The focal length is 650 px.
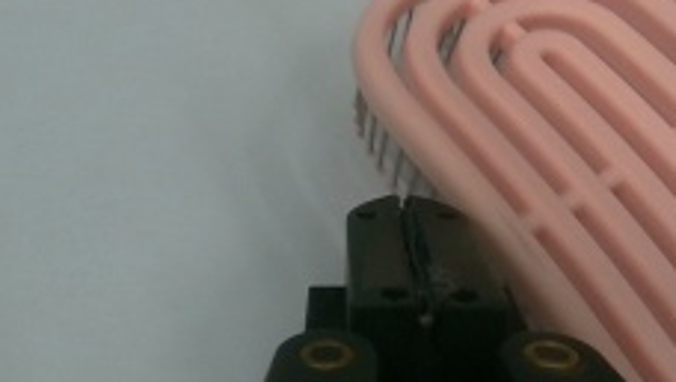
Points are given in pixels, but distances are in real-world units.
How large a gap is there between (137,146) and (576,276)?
0.311 feet

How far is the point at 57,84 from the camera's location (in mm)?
148

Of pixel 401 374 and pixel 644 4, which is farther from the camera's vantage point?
pixel 644 4

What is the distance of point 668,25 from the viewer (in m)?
0.128

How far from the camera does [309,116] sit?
0.147 m

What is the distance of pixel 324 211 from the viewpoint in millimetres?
137

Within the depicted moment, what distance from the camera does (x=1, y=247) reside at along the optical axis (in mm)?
130

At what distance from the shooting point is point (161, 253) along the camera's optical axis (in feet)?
0.430

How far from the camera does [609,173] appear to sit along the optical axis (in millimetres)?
108

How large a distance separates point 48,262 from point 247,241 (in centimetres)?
4.0

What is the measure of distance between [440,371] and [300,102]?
3.39 inches

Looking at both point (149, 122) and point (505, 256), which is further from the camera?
point (149, 122)

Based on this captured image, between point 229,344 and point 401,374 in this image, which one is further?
point 229,344

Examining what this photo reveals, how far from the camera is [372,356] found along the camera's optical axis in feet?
0.232

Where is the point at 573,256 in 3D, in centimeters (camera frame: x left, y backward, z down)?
(-3.5, -9.5, 1.0)

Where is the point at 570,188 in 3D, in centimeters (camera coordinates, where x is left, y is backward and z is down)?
(-3.7, -10.3, 0.0)

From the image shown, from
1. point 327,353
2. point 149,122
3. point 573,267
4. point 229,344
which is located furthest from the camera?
point 149,122

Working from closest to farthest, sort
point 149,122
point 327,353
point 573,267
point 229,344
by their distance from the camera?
point 327,353 < point 573,267 < point 229,344 < point 149,122

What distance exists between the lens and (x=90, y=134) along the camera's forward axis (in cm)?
14.3

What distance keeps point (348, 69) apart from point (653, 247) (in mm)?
81

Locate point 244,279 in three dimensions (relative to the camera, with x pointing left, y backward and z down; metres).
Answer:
(0.019, -0.129, 0.018)

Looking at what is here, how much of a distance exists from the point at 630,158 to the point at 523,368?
5.6 centimetres
